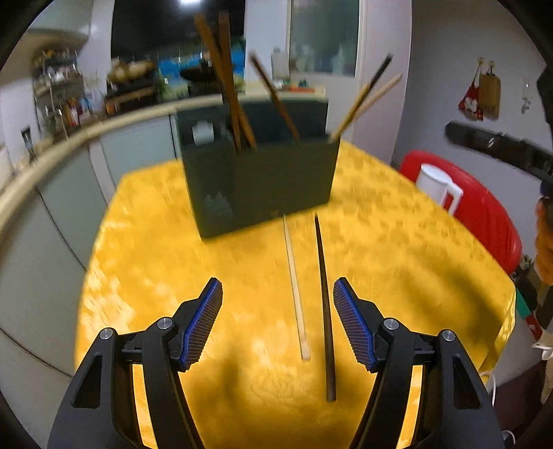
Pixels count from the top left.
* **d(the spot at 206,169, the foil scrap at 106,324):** Not in view
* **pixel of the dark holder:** 262,180
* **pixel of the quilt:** Quilt not visible
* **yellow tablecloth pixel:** 172,241
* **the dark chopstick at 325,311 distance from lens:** 201 mm
